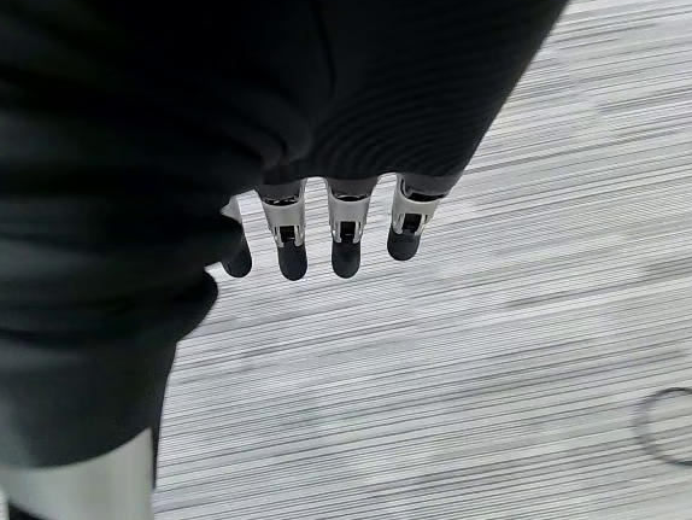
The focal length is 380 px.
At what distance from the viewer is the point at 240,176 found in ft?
0.22

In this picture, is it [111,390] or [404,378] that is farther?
[404,378]

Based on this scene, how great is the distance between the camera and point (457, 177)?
0.12m

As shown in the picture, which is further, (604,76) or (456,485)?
(604,76)

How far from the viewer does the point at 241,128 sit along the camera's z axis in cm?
6.1

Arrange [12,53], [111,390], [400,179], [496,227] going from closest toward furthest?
[12,53], [111,390], [400,179], [496,227]

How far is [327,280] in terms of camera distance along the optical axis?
2.162ft

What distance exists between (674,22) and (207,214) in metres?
0.98

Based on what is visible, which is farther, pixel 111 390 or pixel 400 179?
pixel 400 179

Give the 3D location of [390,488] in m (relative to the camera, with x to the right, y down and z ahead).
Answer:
(0.067, 0.349, 0.572)

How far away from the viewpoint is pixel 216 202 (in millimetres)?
67

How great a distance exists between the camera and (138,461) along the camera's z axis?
0.222ft

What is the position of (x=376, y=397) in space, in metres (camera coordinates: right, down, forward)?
(0.049, 0.221, 0.606)

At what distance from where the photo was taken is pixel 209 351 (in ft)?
2.11

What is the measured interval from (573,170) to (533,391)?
36.8cm

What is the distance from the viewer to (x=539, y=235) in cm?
64.9

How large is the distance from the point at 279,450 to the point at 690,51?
0.97m

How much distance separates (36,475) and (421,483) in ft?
2.02

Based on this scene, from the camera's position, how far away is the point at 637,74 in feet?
2.31

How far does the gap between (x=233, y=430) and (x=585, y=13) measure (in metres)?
0.96

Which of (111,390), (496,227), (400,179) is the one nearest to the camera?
(111,390)

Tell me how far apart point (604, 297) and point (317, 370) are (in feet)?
1.52

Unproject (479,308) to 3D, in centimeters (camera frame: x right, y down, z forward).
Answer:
(21.3, 7.9, 62.7)
